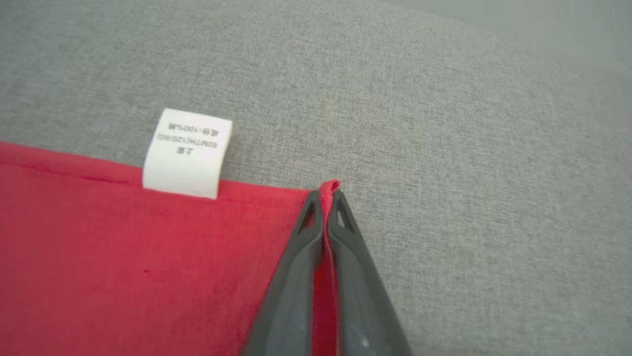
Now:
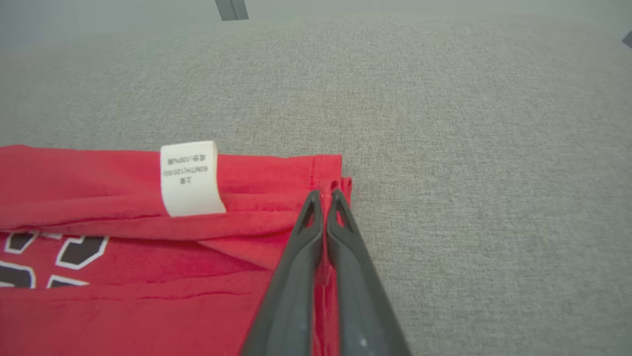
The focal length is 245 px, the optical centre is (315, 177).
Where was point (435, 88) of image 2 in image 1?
[505, 277]
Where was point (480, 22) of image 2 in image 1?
[567, 93]
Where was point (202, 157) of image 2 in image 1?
moved
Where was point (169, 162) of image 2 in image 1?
moved
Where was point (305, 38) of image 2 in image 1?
[281, 66]
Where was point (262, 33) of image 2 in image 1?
[200, 26]
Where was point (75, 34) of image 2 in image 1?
out of view
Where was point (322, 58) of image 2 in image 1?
[305, 139]
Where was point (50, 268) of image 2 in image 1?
out of view
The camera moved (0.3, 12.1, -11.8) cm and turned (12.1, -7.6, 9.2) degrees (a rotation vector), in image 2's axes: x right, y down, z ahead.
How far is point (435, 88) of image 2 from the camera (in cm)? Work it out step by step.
Same point in image 1: (505, 277)
Lens distortion: small
With the camera's turn undone = (505, 277) rotated by (-12.1, 7.6, -9.2) degrees = (614, 319)
Disparity in y = 319 - 88 = 231 px
Pixels from centre = 319 - 177 = 142 px
Depth = (focal length × move down - pixels from centre × move ahead) / disparity = (245 × 12.1 - 142 × (-11.8)) / 231 = (2964.5 - (-1675.6)) / 231 = 4640.1 / 231 = 20.1 cm
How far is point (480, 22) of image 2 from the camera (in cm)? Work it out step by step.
Same point in image 1: (567, 93)
Lens distortion: too large to triangulate
Estimated depth ≈ 27.2 cm
